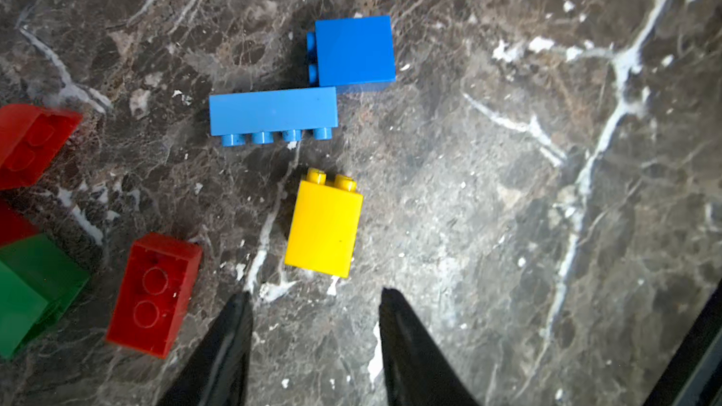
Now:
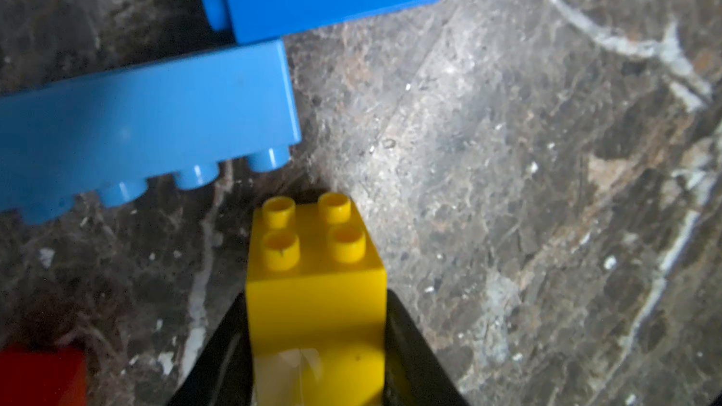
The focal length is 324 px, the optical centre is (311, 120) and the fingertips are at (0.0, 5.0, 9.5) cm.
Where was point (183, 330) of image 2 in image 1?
[254, 250]
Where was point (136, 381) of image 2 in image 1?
[220, 280]
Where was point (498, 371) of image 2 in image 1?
[450, 335]
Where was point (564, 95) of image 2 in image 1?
[476, 145]
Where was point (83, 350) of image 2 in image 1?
[200, 248]
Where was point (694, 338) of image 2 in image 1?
[600, 345]
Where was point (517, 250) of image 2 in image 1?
[457, 239]
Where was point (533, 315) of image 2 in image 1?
[471, 292]
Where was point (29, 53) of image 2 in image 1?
[222, 88]
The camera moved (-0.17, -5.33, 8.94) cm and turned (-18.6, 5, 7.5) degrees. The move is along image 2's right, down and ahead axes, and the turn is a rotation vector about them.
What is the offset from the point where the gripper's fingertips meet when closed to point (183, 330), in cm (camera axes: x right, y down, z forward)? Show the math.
Match in image 1: (254, 250)
Lens distortion: small
Without the rotation = (254, 250) rotated by (18.6, -5, -7.5) degrees = (240, 147)
Disparity in y = 147 - 330 = -183 px
Pixels from centre = 147 - 120 = 27 px
Depth = (focal length * move down - pixels from centre * move ahead) / disparity = (324 * (-5.33) - 27 * 8.94) / (-183) = (-1726.92 - 241.38) / (-183) = -1968.3 / (-183) = 10.8 cm
Right of the camera: about -4.3 cm
Down from the camera: about 6.6 cm
Offset = (right, down, depth) - fingertips = (-4.3, 6.6, 10.8) - (0.0, 5.0, 9.5) = (-4.3, 1.6, 1.3) cm
Between the fingers? no
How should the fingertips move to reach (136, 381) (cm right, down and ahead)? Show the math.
Match in image 1: (220, 280)
Lens distortion: small
Without the rotation = (220, 280) rotated by (18.6, -5, -7.5) degrees = (213, 177)
Disparity in y = 177 - 381 = -204 px
Pixels from centre = 177 - 120 = 57 px
Depth = (focal length * move down - pixels from centre * move ahead) / disparity = (324 * (-5.33) - 57 * 8.94) / (-204) = (-1726.92 - 509.58) / (-204) = -2236.5 / (-204) = 11.0 cm
Right of the camera: about -6.0 cm
Down from the camera: about 8.3 cm
Offset = (right, down, depth) - fingertips = (-6.0, 8.3, 11.0) - (0.0, 5.0, 9.5) = (-6.0, 3.3, 1.5) cm
Between the fingers? no
